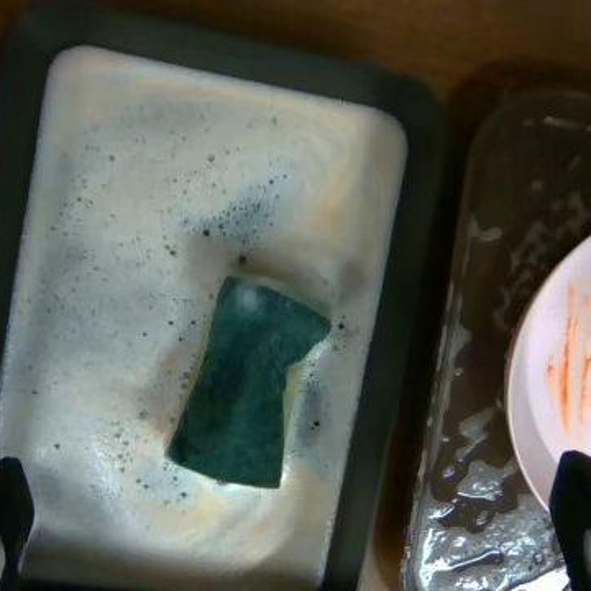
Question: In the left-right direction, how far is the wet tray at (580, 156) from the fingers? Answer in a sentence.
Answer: The left-right offset of the wet tray at (580, 156) with respect to the end effector is 15.0 centimetres right.

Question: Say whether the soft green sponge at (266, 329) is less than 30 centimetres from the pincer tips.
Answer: yep

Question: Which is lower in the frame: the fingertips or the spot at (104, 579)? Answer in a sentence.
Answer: The spot at (104, 579) is lower in the frame.

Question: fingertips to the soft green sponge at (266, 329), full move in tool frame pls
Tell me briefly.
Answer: Shift 1.2 centimetres left, 4.3 centimetres down and 13.2 centimetres forward.

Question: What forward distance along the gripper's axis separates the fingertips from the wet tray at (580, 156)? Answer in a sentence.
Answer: Looking down the gripper's axis, the fingertips are behind the wet tray at (580, 156) by 21.1 centimetres.

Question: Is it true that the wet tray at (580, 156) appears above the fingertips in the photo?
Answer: Yep.

